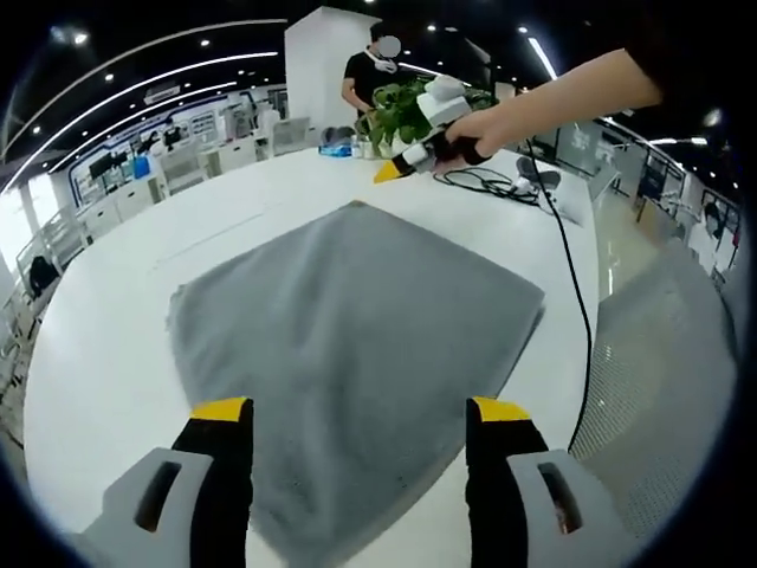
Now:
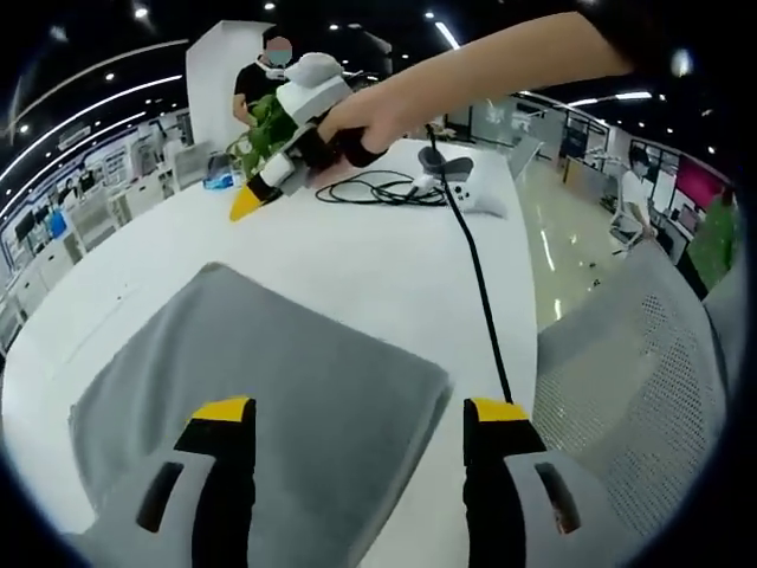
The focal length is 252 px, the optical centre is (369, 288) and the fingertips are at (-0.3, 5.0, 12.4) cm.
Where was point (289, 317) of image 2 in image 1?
[429, 244]
